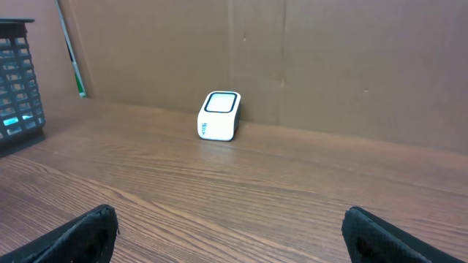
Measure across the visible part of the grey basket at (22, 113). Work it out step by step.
Physical span ≈ 26.0 cm
Opposite edges: (22, 19), (22, 137)
Span in the image = 137 - 19 = 118 px
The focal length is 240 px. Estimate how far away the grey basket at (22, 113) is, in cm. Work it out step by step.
Depth = focal length * physical span / span in the image = 240 * 26.0 / 118 = 52.9 cm
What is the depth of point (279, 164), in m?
0.476
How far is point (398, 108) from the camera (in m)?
0.521
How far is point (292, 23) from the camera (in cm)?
54.4
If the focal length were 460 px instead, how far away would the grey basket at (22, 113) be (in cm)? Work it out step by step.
Depth = focal length * physical span / span in the image = 460 * 26.0 / 118 = 101.4 cm
